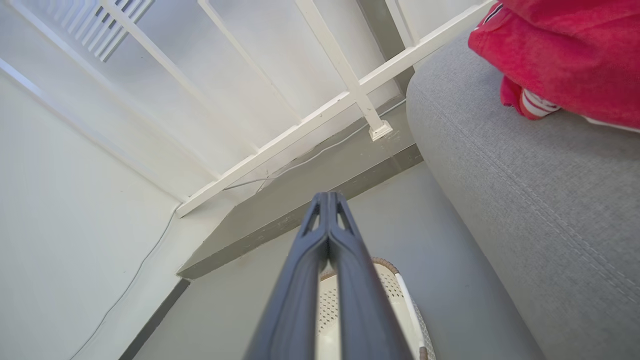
Q1. Which has the larger depth value, the surface at <266, 121> or the surface at <474, 100>? Reply in plain English.
A1. I'd go with the surface at <266, 121>.

Q2. Say whether the surface at <456, 115> is located less than 20 cm from the camera that shot this.
A2. No.

Q3. camera to the surface at <143, 283> longer than camera to the surface at <501, 20>?
A3. Yes.

Q4. What is the direct line distance between the surface at <266, 121> and the surface at <143, 283>? Reply in plain English.
A4. Around 83.2 cm.

